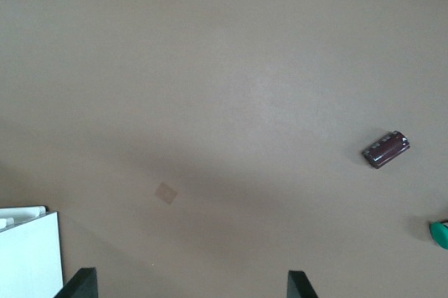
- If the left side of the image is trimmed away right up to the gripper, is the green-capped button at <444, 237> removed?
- no
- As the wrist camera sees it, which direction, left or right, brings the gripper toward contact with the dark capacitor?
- right
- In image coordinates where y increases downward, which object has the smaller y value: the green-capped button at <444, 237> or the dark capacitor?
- the dark capacitor
